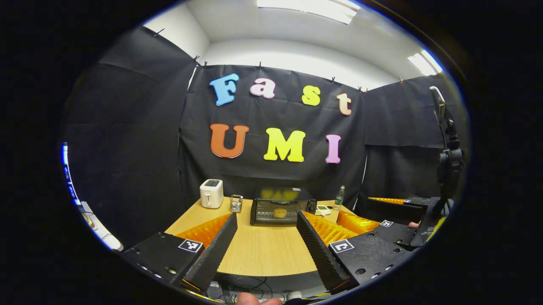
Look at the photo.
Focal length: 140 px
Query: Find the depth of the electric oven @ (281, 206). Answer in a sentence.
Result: The depth is 0.620 metres.
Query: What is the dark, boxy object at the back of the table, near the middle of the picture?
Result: A toaster oven
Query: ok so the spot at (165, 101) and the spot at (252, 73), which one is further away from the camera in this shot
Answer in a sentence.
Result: That's the spot at (252, 73).
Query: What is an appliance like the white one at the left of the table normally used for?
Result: Toasting bread
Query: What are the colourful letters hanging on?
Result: They are hanging on a black cloth backdrop.
